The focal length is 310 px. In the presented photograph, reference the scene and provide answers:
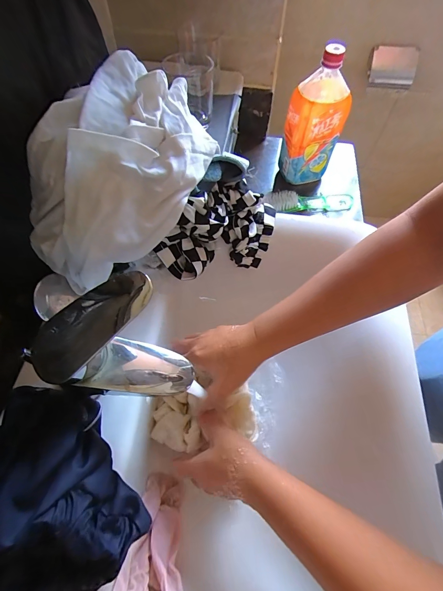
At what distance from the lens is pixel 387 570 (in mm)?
207

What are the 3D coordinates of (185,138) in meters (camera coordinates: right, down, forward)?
(-0.038, -0.165, 0.322)

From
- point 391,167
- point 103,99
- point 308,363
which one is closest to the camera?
point 103,99

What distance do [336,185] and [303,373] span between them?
3.704 ft

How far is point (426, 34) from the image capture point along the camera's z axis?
0.842 metres

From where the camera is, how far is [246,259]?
44.4 cm

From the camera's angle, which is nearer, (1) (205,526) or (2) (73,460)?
(2) (73,460)

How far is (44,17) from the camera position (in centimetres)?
33.8

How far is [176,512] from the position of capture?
36.5cm

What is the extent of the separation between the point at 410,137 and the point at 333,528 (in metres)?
1.372

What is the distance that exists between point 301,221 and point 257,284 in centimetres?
12.9

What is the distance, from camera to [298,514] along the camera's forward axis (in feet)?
0.821

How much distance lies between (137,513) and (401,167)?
145.9 centimetres

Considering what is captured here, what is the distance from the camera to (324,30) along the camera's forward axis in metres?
0.900

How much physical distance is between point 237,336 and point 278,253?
0.646 feet

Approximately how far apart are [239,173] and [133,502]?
0.375 metres

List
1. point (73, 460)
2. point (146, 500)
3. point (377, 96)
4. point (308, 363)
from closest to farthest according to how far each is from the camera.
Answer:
point (73, 460) → point (146, 500) → point (308, 363) → point (377, 96)

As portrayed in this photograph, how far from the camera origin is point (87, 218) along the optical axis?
29.6 cm

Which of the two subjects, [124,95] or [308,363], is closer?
[124,95]

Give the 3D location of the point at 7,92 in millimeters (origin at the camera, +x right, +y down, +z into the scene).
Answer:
(-206, -196, 296)

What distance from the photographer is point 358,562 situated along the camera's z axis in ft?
0.709

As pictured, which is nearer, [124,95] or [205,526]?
[124,95]

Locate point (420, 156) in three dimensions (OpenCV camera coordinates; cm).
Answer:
(78.8, -55.3, 121.9)
